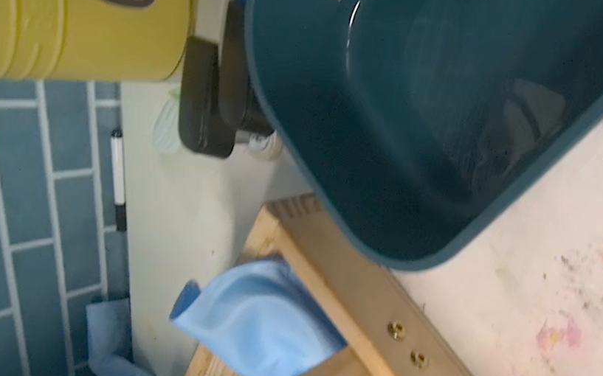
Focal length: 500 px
depth of the surface at <460, 276>
[A] 290 millimeters [B] 133 millimeters
A
I'm checking: the surface at <111, 93> further than 1000 millimeters from the camera?
[A] No [B] Yes
A
what depth is the surface at <401, 86> at
[A] 1222 millimeters [B] 606 millimeters [C] 301 millimeters
C
